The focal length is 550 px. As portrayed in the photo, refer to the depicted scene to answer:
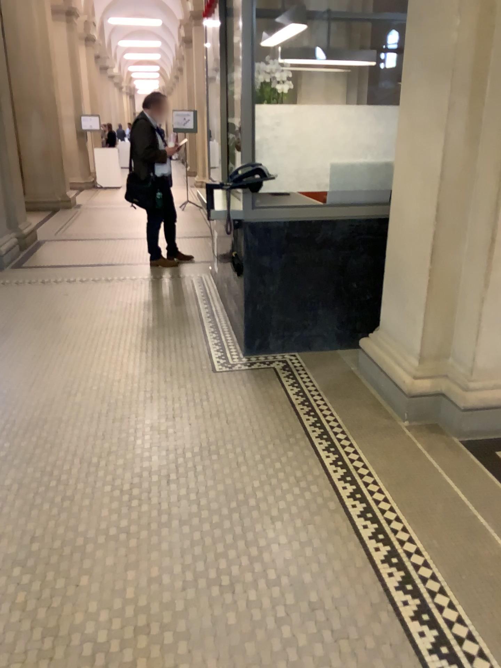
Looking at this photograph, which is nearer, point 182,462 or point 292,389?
point 182,462

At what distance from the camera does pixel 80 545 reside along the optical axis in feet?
6.70

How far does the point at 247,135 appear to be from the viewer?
337 centimetres

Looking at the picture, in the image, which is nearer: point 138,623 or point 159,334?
point 138,623

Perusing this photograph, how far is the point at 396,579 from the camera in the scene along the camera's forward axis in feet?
6.17

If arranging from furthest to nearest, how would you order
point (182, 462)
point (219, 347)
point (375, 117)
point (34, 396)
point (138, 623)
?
point (219, 347) > point (375, 117) > point (34, 396) > point (182, 462) > point (138, 623)

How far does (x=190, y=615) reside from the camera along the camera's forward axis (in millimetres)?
1748

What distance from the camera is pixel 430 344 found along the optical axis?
2.89m

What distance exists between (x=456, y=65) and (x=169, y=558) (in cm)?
241

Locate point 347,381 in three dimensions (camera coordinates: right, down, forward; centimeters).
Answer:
(59, 30, 341)

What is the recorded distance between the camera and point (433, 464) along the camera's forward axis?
2531 mm

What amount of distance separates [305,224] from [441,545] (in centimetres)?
214

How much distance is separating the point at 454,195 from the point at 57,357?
2.68m

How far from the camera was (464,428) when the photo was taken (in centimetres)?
272

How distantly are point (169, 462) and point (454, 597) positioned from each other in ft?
4.33

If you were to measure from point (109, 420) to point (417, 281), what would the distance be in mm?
1774

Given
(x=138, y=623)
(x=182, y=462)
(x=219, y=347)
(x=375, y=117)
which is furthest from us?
(x=219, y=347)

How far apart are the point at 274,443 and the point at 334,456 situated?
1.01 ft

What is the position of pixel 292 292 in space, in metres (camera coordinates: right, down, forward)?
(0.27, -0.27, 3.68)

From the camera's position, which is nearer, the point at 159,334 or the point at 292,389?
the point at 292,389

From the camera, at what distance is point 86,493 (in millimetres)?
2342

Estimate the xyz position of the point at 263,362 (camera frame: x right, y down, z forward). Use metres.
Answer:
(0.08, 0.20, 3.67)

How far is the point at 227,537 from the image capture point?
6.84 feet
